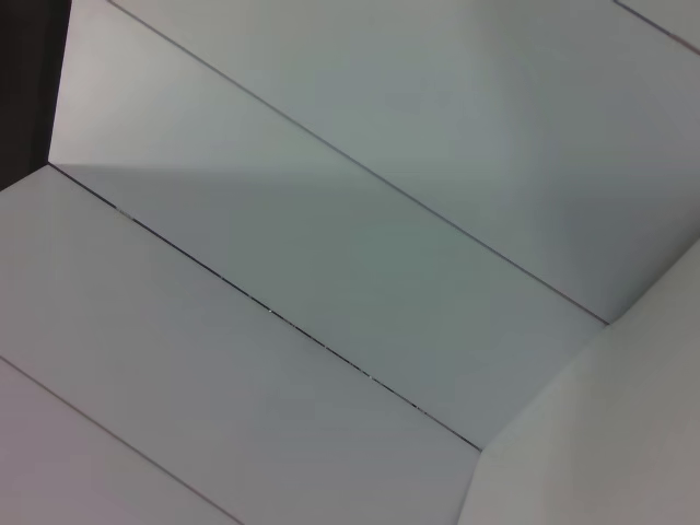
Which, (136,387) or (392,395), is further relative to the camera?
(392,395)

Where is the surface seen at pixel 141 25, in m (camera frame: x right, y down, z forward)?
(-0.341, -0.381, 1.063)

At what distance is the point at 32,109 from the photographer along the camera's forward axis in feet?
6.389

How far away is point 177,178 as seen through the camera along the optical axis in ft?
3.950

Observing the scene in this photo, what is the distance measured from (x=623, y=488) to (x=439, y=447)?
1.934 feet

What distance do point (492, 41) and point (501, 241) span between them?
1.015 feet

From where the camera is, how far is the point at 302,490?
1.110 m

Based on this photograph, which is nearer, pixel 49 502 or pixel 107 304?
pixel 49 502

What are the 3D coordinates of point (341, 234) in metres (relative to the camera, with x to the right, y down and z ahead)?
(-0.025, -0.053, 1.145)

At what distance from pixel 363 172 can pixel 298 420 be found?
1.507 feet

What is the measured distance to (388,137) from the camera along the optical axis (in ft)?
3.348

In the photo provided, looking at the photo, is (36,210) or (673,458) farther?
(36,210)

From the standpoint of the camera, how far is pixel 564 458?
0.908 m

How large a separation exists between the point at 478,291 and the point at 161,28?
0.664 meters

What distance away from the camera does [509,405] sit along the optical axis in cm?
121.8

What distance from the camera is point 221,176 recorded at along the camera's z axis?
3.831 feet

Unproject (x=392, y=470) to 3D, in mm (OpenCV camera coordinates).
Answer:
(64, 372, 1201)

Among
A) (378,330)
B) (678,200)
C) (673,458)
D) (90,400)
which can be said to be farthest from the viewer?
(378,330)

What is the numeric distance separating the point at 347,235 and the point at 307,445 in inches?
14.77

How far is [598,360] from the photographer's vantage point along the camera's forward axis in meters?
1.012

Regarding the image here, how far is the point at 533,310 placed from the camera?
1.096m

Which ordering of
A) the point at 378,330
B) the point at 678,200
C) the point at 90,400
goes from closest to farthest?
1. the point at 678,200
2. the point at 90,400
3. the point at 378,330

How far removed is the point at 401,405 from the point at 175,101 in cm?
69.8
